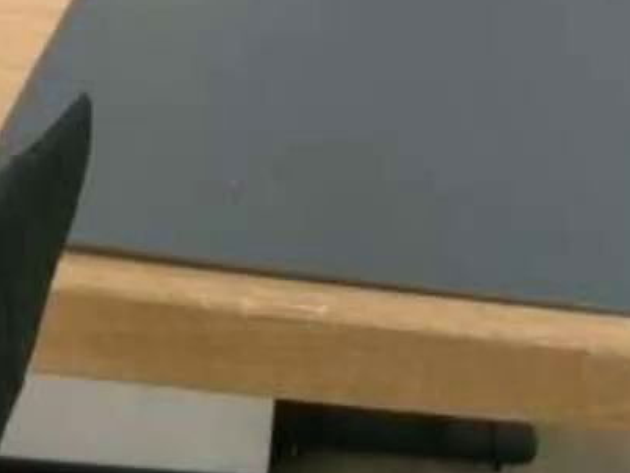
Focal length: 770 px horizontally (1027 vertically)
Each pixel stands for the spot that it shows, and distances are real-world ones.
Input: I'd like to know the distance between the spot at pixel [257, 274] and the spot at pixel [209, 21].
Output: About 146 mm
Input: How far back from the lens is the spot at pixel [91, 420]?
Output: About 1136 mm
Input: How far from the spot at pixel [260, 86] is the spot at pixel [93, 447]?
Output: About 931 mm
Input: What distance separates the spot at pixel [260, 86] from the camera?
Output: About 315 mm
